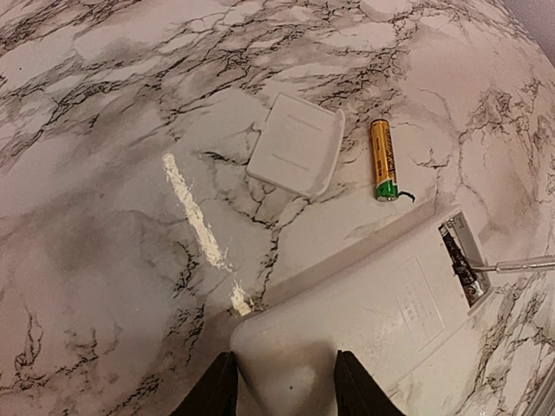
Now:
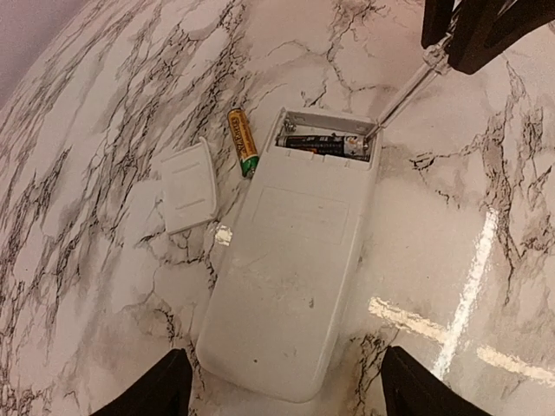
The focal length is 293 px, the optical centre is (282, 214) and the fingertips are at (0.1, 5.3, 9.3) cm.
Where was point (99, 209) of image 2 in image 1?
[170, 76]
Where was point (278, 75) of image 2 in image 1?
[421, 117]
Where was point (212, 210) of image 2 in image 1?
[312, 188]
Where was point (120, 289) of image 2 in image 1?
[141, 185]
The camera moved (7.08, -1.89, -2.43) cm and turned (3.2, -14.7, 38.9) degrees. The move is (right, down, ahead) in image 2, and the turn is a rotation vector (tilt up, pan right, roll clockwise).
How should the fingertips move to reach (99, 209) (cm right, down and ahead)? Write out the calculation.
Match in image 1: (170, 76)
Lens distortion: too large to triangulate
Depth by eye ≈ 17.0 cm
Right of the camera ≈ -12.3 cm
Down from the camera ≈ -0.3 cm
From the fingertips = (right, down, depth) - fingertips = (-12.3, -0.3, 17.0) - (0.1, 5.3, 9.3) = (-12.4, -5.6, 7.7) cm
If I closed now, would that point be between the fingertips? no
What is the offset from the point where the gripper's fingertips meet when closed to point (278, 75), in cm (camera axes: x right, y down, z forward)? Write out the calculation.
Match in image 1: (421, 117)
Lens distortion: noticeable, but triangulation still works here
Corrected for the turn = (421, 117) rotated by (-3.2, 14.7, -38.9) degrees = (412, 25)
Parallax in x = 412 - 278 = 134 px
Pixels from centre = 412 - 282 = 130 px
Depth = (focal length * move right - pixels from centre * move ahead) / parallax = (293 * 7.08 - 130 * (-2.43)) / 134 = (2074.44 - (-315.9)) / 134 = 2390.34 / 134 = 17.8 cm
Right of the camera ≈ -0.3 cm
Down from the camera ≈ -9.1 cm
From the fingertips = (right, down, depth) - fingertips = (-0.3, -9.1, 17.8) - (0.1, 5.3, 9.3) = (-0.4, -14.4, 8.5) cm
If I closed now, would that point be between the fingertips? no
